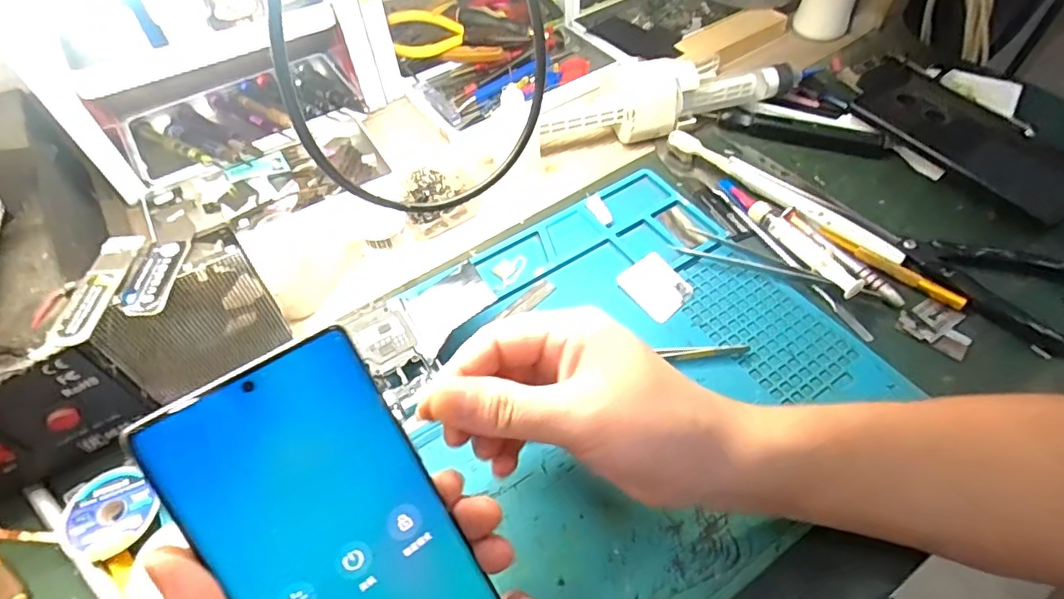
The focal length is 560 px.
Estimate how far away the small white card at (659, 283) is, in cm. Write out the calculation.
Opposite edges: (632, 264), (679, 309)
Physical size ≈ 4.2 cm
Size in pixels = √((679 - 632)² + (309 - 264)²) = 65 px
Depth = focal length × physical size / size in pixels = 560 × 4.2 / 65 = 36.2 cm
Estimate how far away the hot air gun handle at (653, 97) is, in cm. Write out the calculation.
Opposite edges: (537, 130), (798, 71)
Physical size ≈ 21.8 cm
Size in pixels = √((798 - 537)² + (130 - 71)²) = 268 px
Depth = focal length × physical size / size in pixels = 560 × 21.8 / 268 = 45.6 cm
